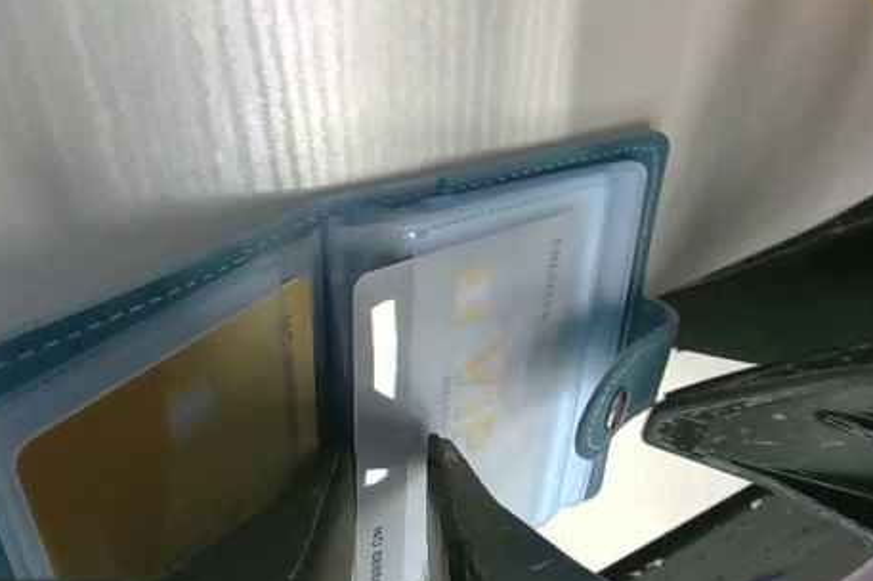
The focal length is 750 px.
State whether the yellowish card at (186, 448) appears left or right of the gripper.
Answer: left
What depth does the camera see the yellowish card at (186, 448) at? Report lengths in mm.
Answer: 113 millimeters
